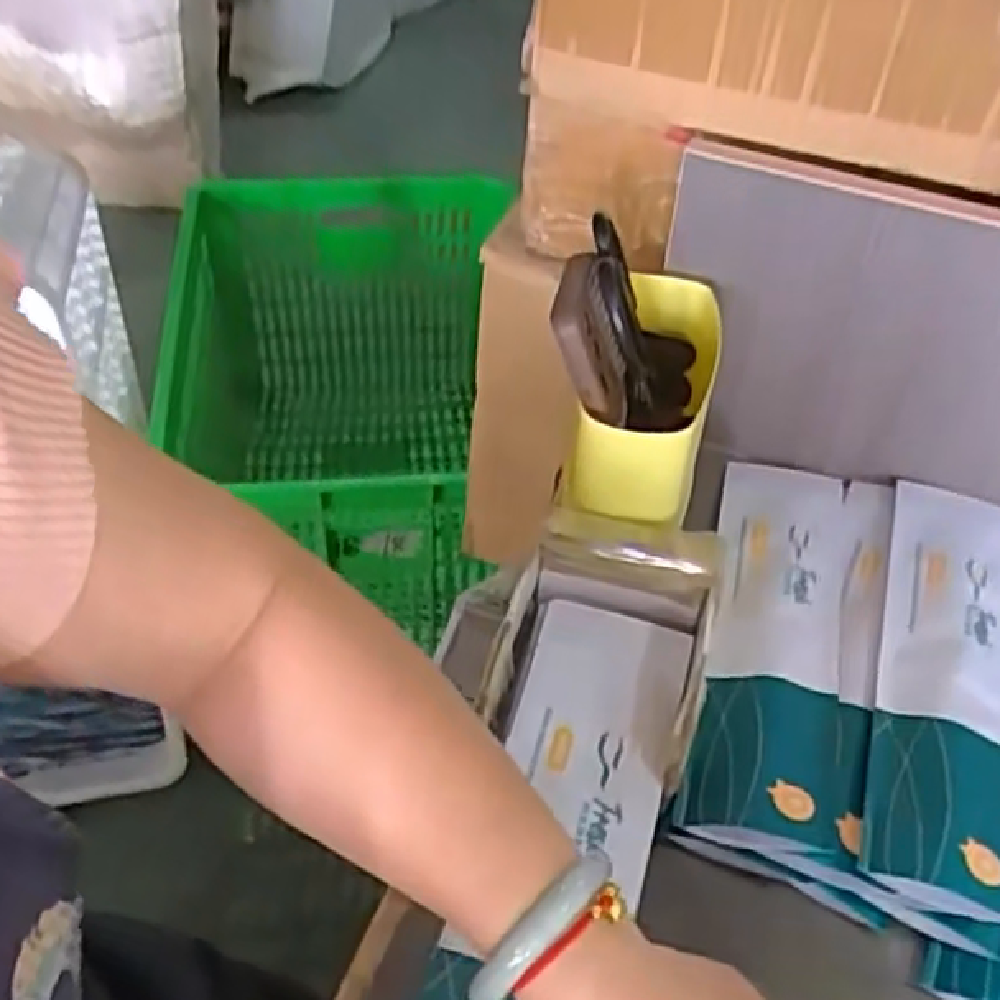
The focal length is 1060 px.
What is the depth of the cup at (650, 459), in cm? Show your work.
Edges: (669, 274), (615, 518)
True size ≈ 14.5 cm
Size in the image = √((669 − 615)² + (518 − 274)²) = 250 px
Distance from the camera = focal length × true size ÷ size in the image = 1060 × 14.5 ÷ 250 = 61.5 cm
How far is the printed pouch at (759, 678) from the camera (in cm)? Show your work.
Edges: (826, 477), (768, 848)
True size ≈ 20.8 cm
Size in the image = √((826 − 768)² + (848 − 477)²) = 376 px
Distance from the camera = focal length × true size ÷ size in the image = 1060 × 20.8 ÷ 376 = 58.6 cm
